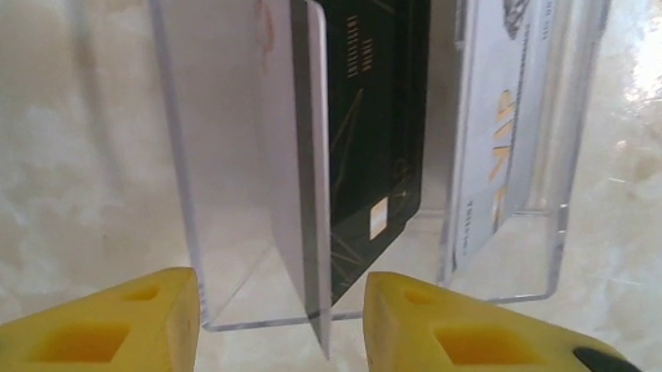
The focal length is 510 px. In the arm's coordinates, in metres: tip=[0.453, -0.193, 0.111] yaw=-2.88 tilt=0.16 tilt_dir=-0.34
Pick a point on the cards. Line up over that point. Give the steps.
Cards: pixel (380, 93)
Where the gripper would land: (298, 207)
Error right in the image: about 0.019 m
Error up in the image: about 0.020 m
Image right, in the arm's axes = (cos(yaw), sin(yaw)) = (cos(-2.88), sin(-2.88)) = (-0.966, -0.259)
Image up, in the arm's axes = (-sin(yaw), cos(yaw)) = (0.259, -0.966)
Move = error right * image right + error up * image up = 0.019 * (-0.966, -0.259) + 0.020 * (0.259, -0.966) = (-0.013, -0.024) m
Target = tip + move = (0.453, -0.193) + (-0.013, -0.024) = (0.440, -0.217) m
Distance to move = sqrt((-0.013)^2 + (-0.024)^2) = 0.027 m
Lined up already (within 0.02 m)? 0.027 >= 0.02, so no
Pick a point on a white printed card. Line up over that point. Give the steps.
White printed card: pixel (506, 106)
Where the gripper would land: (298, 207)
Error right in the image: about 0.054 m
Error up in the image: about 0.017 m
Image right, in the arm's axes = (cos(yaw), sin(yaw)) = (cos(-2.88), sin(-2.88)) = (-0.966, -0.259)
Image up, in the arm's axes = (-sin(yaw), cos(yaw)) = (0.259, -0.966)
Move = error right * image right + error up * image up = 0.054 * (-0.966, -0.259) + 0.017 * (0.259, -0.966) = (-0.048, -0.030) m
Target = tip + move = (0.453, -0.193) + (-0.048, -0.030) = (0.405, -0.223) m
Distance to move = sqrt((-0.048)^2 + (-0.030)^2) = 0.057 m
Lined up already (within 0.02 m)? 0.057 >= 0.02, so no
